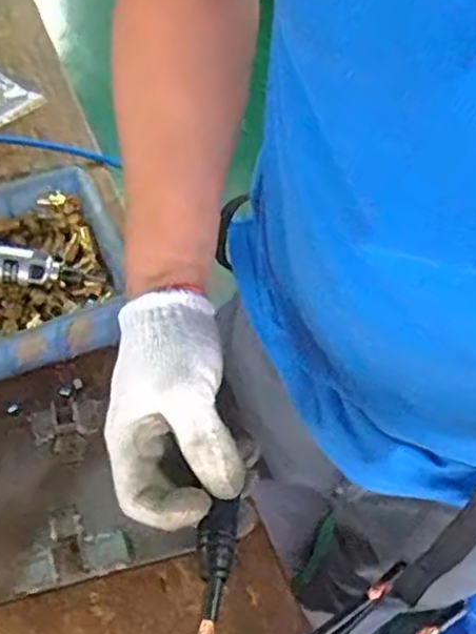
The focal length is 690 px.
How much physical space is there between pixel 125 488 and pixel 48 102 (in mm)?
730

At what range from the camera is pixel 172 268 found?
0.433m

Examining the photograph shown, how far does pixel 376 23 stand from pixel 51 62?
83.9 cm

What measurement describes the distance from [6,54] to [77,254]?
17.79 inches

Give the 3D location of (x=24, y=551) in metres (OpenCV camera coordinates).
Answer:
(-0.194, 0.214, 0.598)

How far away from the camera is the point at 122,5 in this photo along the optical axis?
45.6 cm

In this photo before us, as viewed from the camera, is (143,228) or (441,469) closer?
(143,228)

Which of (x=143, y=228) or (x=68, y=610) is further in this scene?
(x=68, y=610)

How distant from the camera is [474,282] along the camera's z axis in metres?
0.324

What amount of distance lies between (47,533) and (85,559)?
0.045m

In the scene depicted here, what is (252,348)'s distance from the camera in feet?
2.083

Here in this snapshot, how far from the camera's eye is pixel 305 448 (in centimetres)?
64.1

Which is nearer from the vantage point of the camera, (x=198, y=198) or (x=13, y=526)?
(x=198, y=198)

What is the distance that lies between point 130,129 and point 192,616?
0.419 metres

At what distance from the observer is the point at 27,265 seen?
69.6 centimetres

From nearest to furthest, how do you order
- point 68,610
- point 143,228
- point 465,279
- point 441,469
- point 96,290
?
point 465,279, point 143,228, point 441,469, point 68,610, point 96,290

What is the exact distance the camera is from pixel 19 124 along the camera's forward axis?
933 mm

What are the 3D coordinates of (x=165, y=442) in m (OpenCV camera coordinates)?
(-0.044, 0.076, 0.411)

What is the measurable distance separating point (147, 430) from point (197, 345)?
58mm

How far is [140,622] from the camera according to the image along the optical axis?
58.3 centimetres

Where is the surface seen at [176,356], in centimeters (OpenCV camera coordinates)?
(-3.6, 2.3, 39.4)

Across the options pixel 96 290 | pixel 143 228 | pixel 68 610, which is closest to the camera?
pixel 143 228

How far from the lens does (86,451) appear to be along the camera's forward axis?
0.662 meters
